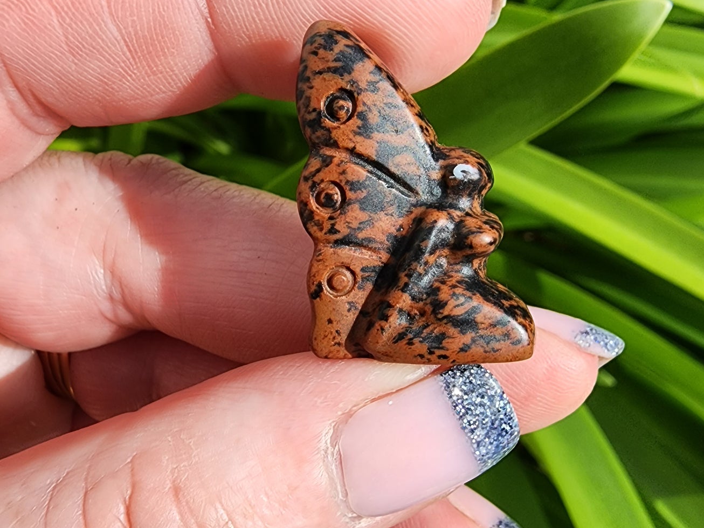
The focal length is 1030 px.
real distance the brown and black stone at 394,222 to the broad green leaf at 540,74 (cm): 3.3
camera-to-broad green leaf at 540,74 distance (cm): 13.1
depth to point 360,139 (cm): 11.0
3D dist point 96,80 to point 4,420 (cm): 5.2
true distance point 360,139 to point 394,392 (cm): 2.8
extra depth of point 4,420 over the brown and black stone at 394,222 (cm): 3.5
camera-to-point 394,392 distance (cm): 11.6
